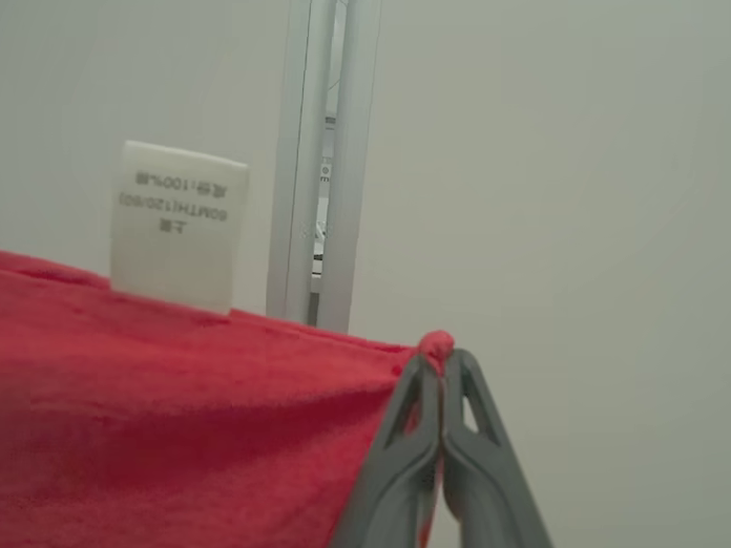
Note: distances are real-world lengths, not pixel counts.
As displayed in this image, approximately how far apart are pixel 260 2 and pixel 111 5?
14.8cm

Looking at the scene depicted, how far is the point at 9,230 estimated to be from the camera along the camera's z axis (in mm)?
556

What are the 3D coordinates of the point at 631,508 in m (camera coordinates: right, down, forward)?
(0.217, 0.192, 0.386)

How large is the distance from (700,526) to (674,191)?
0.269m

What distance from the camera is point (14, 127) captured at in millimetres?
557

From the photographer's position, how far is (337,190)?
0.467 metres

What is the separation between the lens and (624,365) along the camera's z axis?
0.393 m

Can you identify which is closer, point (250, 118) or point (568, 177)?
point (568, 177)

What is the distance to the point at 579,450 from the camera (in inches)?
15.78

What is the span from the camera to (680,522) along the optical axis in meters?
0.373

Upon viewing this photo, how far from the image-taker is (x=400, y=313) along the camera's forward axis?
17.85 inches

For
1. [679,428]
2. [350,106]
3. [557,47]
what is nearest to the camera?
[679,428]

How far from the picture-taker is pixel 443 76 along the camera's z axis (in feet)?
1.447

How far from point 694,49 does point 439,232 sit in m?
0.241

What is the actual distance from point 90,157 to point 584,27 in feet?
1.488

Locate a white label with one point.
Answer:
(179, 222)

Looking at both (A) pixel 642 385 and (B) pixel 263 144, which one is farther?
(B) pixel 263 144

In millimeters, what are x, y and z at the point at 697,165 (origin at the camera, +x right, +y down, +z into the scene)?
(256, -85, 379)
